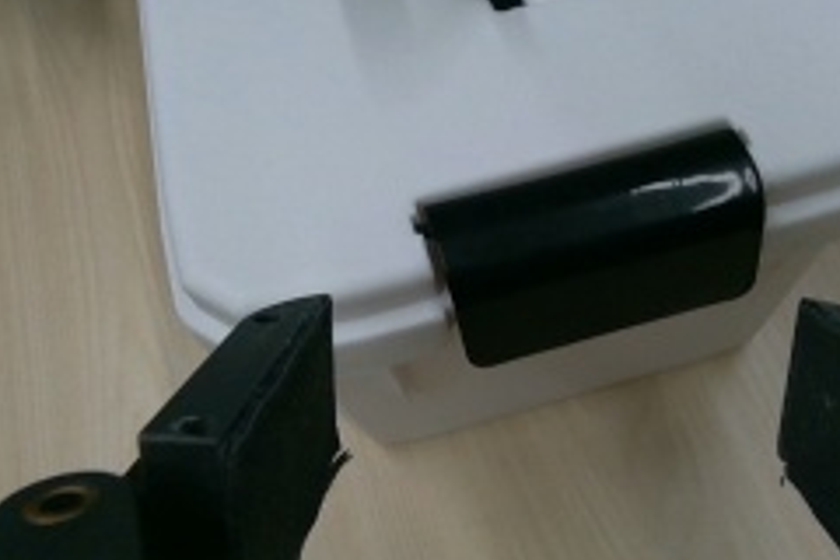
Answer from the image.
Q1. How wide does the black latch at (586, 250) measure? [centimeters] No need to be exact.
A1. approximately 4 cm

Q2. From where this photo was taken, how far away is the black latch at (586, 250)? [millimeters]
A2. approximately 154 mm

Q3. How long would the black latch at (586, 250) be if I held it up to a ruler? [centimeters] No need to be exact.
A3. approximately 7 cm

